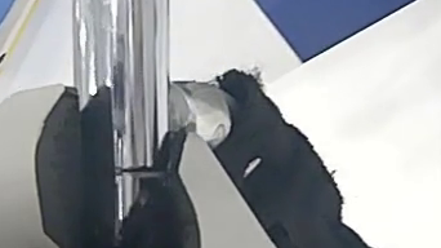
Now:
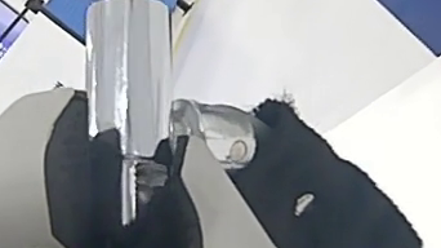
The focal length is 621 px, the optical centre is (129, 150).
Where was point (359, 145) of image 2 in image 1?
hidden
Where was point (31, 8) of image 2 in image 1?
out of view
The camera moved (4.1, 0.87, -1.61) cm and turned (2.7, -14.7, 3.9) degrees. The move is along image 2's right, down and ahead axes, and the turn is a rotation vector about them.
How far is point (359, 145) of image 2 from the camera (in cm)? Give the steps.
In image 1: hidden, so can't triangulate
Estimated depth ≈ 66.7 cm
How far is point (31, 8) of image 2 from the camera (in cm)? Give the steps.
In image 1: out of view, so can't triangulate
Estimated depth ≈ 465.1 cm
